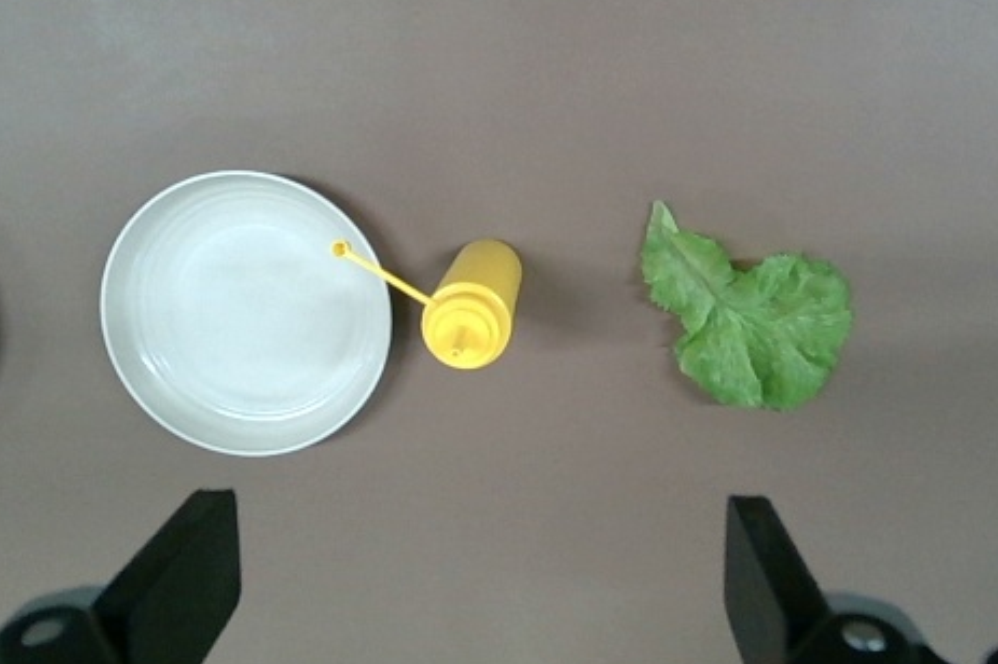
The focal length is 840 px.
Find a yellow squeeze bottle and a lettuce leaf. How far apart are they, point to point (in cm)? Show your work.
Yellow squeeze bottle: pixel (468, 315), depth ≈ 43.0 cm
Lettuce leaf: pixel (766, 328), depth ≈ 56.7 cm
Gap in the image plane ≈ 19.1 cm
Depth gap = 56.7 - 43.0 = 13.7 cm
Total distance = sqrt(gap in the image plane^2 + depth gap^2) = sqrt(19.1^2 + 13.7^2) = 23.5 cm
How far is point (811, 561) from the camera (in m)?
0.603
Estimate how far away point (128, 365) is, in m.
0.569
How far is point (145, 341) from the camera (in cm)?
57.6
